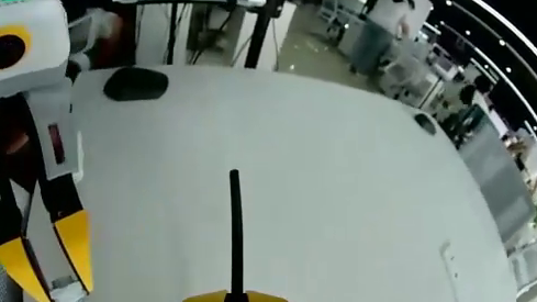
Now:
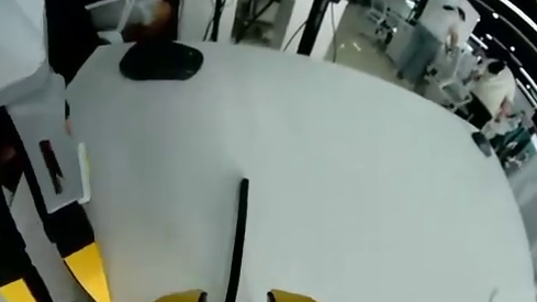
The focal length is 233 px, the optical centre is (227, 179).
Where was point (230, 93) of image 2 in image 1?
[191, 107]
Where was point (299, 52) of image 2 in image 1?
[246, 66]
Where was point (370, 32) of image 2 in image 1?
[322, 31]
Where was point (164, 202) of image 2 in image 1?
[154, 188]
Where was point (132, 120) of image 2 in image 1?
[120, 133]
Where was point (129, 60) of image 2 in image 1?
[110, 86]
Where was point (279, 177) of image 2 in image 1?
[233, 164]
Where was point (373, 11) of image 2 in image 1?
[324, 10]
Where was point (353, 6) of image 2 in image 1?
[305, 6]
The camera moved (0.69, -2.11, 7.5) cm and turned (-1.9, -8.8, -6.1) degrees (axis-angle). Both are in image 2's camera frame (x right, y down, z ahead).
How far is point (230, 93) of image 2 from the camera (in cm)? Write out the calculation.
In image 1: (191, 107)
Lens distortion: small
Without the rotation = (191, 107) rotated by (1.9, 8.8, 6.1) degrees = (235, 98)
Parallax in x = 235 - 230 = 5 px, too small to triangulate
Estimated depth ~ 24.4 cm
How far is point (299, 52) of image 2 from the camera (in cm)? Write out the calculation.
In image 1: (246, 66)
Lens distortion: too large to triangulate
Estimated depth ~ 46.1 cm
